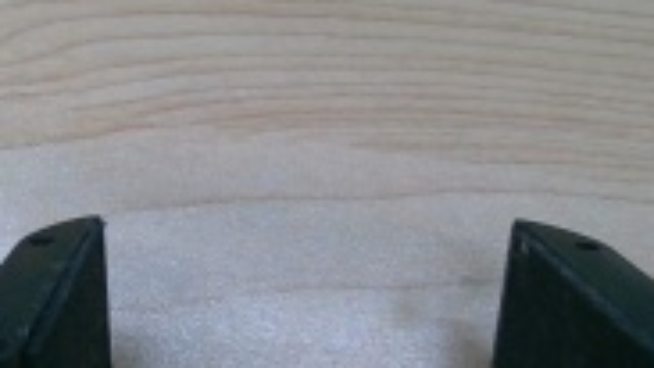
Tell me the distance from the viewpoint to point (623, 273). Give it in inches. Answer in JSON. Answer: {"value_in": 3.3}
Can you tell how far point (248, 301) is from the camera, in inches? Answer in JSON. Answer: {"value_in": 4.4}
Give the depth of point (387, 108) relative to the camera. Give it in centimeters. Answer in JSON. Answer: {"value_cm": 13.5}
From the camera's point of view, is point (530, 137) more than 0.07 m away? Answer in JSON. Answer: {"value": true}
